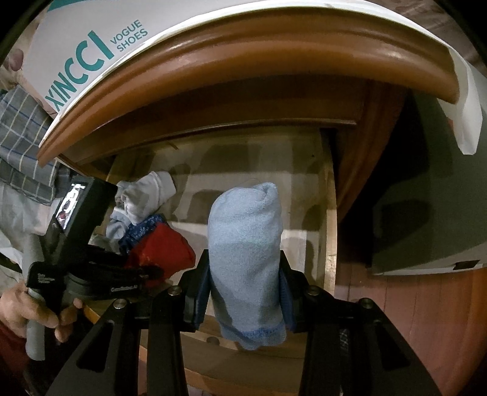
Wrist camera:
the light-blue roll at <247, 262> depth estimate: 3.5 inches
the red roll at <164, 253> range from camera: 8.5 inches
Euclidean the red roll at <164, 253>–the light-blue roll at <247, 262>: 6.5 inches
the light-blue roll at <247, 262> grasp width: 1.4 inches
